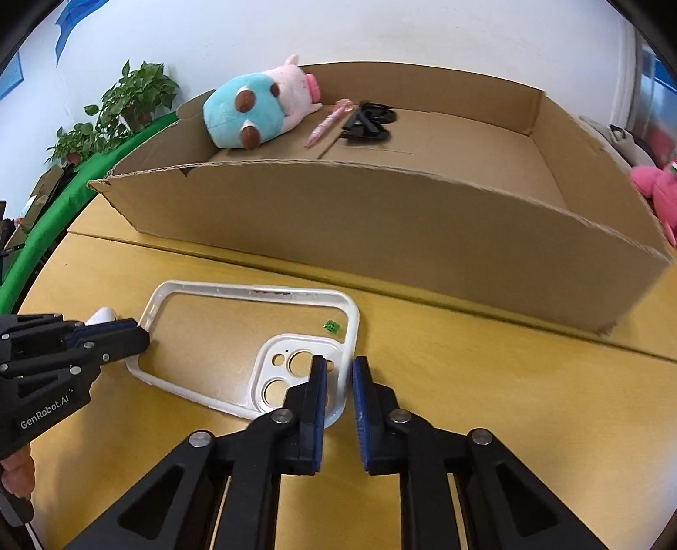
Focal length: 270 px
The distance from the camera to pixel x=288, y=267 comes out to 17 centimeters.
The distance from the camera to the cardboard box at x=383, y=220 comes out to 11 centimeters.
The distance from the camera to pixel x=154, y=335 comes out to 15 centimeters.
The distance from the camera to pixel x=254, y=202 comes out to 13 centimeters.
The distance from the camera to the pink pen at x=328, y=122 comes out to 30 centimeters.
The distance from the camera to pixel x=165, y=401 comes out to 12 centimeters.
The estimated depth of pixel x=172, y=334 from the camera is 15 centimeters.
